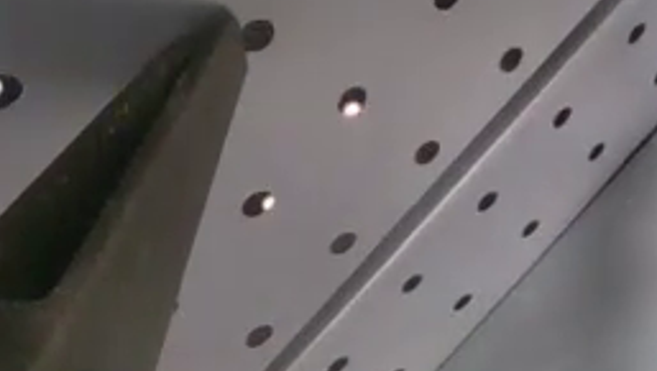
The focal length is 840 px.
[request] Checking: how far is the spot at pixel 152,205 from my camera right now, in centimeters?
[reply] 10.3 cm
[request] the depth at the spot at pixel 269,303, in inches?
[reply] 6.9 in
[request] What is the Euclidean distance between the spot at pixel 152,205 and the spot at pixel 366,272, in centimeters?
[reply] 8.8 cm
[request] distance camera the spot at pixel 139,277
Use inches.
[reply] 4.0 in
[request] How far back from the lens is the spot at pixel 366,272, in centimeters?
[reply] 18.4 cm
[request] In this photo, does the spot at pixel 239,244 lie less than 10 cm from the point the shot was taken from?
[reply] no
